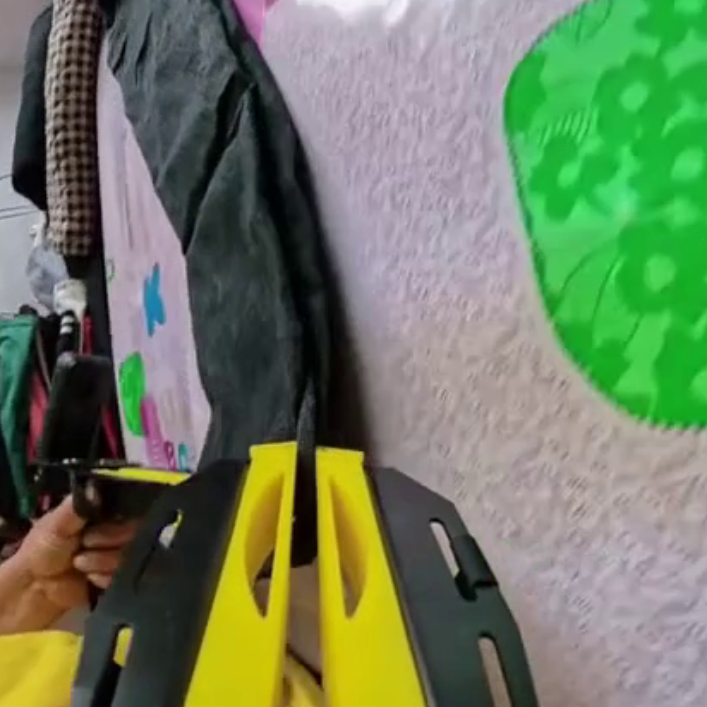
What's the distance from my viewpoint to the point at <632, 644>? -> 119 millimetres
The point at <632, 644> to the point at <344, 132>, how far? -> 247 millimetres
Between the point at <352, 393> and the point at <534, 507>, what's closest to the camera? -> the point at <534, 507>
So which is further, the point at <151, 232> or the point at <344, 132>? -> the point at <151, 232>
